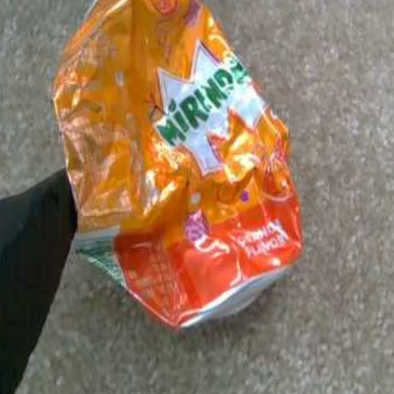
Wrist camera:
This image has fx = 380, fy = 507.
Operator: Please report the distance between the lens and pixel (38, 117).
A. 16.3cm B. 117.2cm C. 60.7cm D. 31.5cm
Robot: A.
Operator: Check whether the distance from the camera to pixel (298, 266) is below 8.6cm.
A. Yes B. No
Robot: B.
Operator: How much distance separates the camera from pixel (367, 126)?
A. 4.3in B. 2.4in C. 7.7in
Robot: C.
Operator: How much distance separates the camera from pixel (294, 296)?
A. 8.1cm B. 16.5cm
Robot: B.
